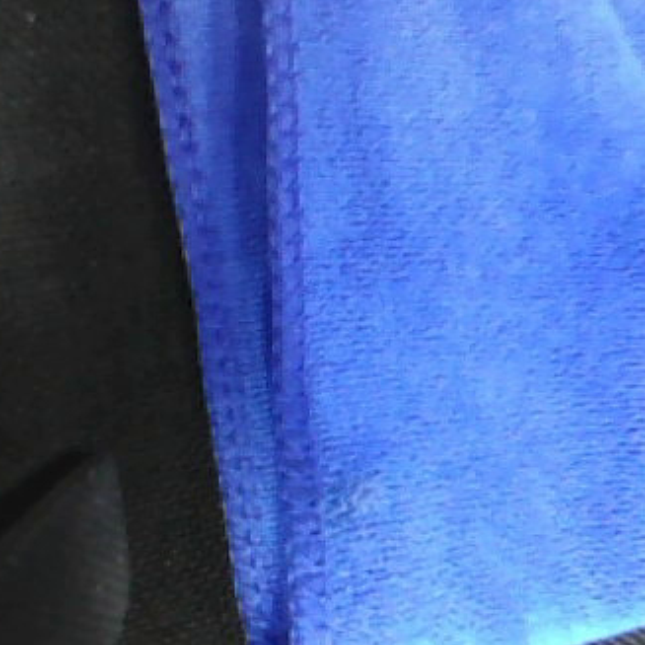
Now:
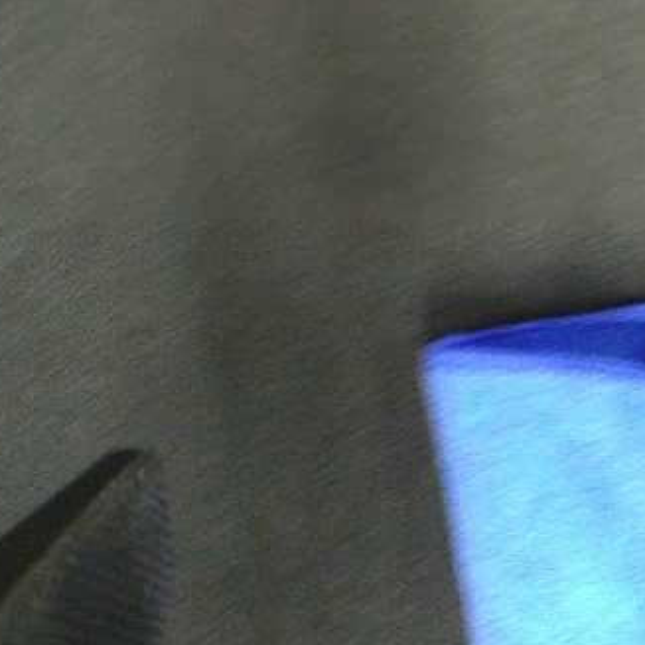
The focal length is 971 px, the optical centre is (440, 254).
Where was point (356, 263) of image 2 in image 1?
out of view
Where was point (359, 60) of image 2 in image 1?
out of view
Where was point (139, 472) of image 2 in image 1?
on the gripper
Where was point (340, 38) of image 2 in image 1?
out of view
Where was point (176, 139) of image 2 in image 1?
out of view
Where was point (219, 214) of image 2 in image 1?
out of view
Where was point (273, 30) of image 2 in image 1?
out of view
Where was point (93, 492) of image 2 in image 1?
on the gripper
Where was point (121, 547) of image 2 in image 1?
on the gripper
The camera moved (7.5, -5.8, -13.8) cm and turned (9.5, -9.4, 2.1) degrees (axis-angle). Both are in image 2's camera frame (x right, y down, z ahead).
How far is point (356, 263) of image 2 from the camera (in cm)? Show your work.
Match in image 1: out of view, so can't triangulate
Estimated depth: about 29.8 cm
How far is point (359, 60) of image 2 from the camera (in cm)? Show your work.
Match in image 1: out of view, so can't triangulate
Estimated depth: about 30.0 cm
